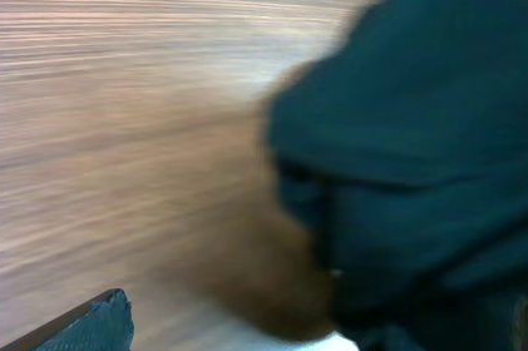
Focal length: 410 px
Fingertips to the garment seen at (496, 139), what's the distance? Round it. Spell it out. five inches
